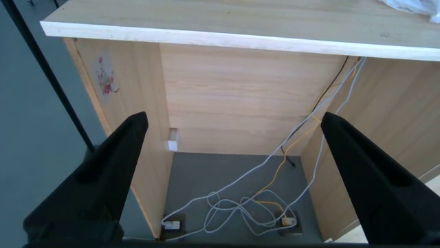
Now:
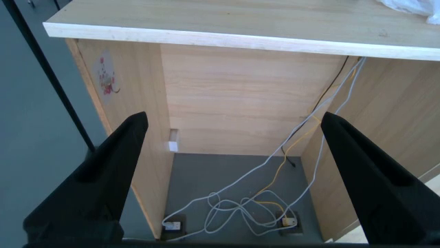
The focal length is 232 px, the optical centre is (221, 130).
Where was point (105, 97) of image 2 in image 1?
[104, 97]
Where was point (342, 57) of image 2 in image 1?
[342, 57]
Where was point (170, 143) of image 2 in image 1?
[169, 142]
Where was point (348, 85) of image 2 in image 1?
[349, 85]
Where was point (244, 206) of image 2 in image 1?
[243, 205]
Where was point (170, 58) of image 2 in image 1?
[169, 57]
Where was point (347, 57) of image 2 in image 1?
[347, 57]
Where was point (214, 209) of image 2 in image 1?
[213, 208]
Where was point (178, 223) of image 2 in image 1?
[177, 222]
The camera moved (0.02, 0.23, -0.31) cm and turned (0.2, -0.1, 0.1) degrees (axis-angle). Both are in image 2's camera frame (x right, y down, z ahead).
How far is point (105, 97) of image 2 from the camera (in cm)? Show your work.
Match in image 1: (104, 97)
Lens distortion: small
Corrected for the turn = (104, 97) rotated by (-0.2, 0.1, -0.1) degrees = (105, 98)
Parallax in y = 98 − 97 = 1 px, too small to triangulate
Estimated depth ≈ 42.7 cm
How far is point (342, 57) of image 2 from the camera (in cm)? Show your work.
Match in image 1: (342, 57)
Lens distortion: small
Corrected for the turn = (342, 57) rotated by (-0.2, 0.1, -0.1) degrees = (342, 58)
Parallax in y = 58 − 57 = 1 px, too small to triangulate
Estimated depth ≈ 89.7 cm
